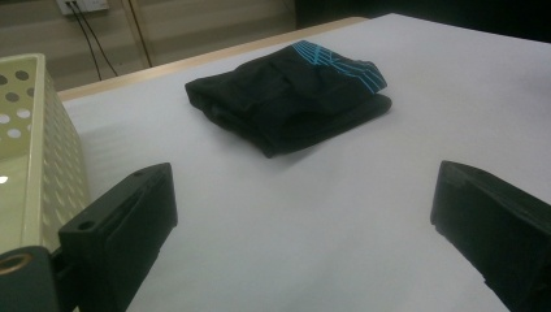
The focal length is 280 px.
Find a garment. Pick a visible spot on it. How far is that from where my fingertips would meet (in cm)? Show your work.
Where the fingertips would meet: at (301, 172), depth ~ 11.2 cm
Garment: at (296, 95), depth ~ 26.2 cm
Ahead = object depth - fingertip depth = 26.2 - 11.2 = 15.0 cm
Right of the fingertips ~ 1.0 cm
Down from the fingertips ~ -6.2 cm
Total distance = sqrt(ahead**2 + right**2 + down**2) = sqrt(15.0**2 + 1.0**2 + (-6.2)**2) = 16.3 cm
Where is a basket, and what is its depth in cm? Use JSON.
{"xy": [37, 183], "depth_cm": 11.2}
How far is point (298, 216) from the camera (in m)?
0.196
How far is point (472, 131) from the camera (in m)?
0.265
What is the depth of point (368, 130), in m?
0.273
